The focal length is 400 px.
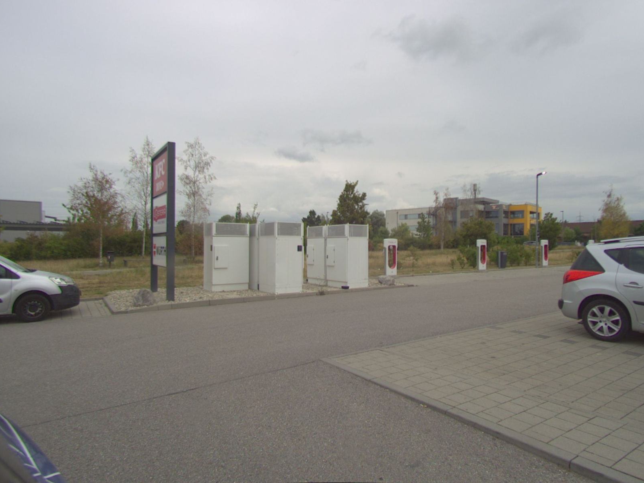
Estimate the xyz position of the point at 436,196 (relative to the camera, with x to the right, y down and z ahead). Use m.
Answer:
(15.81, -6.02, 54.50)

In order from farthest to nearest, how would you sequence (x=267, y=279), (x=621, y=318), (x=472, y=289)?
(x=472, y=289) > (x=267, y=279) > (x=621, y=318)

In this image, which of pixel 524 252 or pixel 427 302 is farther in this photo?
pixel 524 252

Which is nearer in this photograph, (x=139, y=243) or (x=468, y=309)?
(x=468, y=309)

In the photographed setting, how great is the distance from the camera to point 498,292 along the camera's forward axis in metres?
13.0

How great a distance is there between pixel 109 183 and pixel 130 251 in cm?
1005

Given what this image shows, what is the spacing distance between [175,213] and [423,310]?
7084 mm

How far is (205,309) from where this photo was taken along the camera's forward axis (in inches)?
429

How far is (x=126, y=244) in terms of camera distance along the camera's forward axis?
33.8 metres

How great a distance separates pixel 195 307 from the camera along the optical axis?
36.3 ft

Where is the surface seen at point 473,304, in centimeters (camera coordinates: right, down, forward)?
(392, 158, 1021)

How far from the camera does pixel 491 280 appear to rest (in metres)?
19.3

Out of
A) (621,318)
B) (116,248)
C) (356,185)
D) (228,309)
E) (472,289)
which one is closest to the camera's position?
(621,318)

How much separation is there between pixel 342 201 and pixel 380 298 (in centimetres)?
1716

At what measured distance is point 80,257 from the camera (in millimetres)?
31422

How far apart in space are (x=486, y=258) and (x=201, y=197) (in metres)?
21.1

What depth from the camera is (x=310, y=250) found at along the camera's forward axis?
16053 mm

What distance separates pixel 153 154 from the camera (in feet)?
102

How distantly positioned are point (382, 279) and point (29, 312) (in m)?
13.2

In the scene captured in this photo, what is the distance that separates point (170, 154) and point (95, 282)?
31.5 ft

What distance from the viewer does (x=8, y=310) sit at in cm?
894

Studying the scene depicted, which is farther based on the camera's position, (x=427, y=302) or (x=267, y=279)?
(x=267, y=279)

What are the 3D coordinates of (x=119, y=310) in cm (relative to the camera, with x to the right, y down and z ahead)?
(-521, 173, 1057)
